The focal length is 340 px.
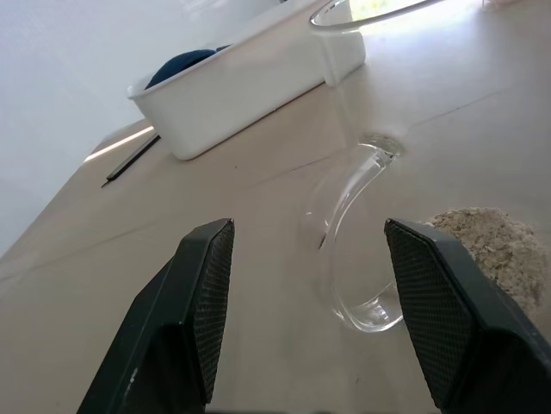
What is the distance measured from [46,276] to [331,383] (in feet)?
1.007

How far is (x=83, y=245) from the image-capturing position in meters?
0.339

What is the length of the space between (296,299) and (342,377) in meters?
0.042

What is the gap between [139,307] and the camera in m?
0.063

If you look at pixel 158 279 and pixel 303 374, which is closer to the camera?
pixel 158 279

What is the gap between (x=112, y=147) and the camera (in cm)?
67.2

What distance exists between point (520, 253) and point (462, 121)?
0.131m

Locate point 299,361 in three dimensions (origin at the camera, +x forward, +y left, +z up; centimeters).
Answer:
(14.1, -0.9, -6.5)

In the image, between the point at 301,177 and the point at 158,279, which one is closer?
the point at 158,279

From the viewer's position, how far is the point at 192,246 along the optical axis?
7.6 centimetres

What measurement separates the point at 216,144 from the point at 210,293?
32.2 centimetres

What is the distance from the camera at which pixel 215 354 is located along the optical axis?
7.5 centimetres

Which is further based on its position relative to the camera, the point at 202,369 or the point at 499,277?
the point at 499,277

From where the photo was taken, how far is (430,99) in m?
0.252

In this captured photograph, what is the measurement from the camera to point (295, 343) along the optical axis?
14.7 cm

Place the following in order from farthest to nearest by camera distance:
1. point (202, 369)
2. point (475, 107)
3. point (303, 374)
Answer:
1. point (475, 107)
2. point (303, 374)
3. point (202, 369)

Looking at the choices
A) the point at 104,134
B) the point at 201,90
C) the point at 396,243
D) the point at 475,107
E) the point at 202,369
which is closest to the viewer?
the point at 202,369

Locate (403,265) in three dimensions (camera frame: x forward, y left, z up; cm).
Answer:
(9.2, -3.4, -1.6)

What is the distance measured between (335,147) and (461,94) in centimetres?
9.6

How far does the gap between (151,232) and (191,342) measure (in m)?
0.253

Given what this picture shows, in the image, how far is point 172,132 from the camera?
0.352 meters

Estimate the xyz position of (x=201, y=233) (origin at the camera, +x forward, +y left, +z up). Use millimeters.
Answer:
(82, 18, -6)

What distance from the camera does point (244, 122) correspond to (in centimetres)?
37.1
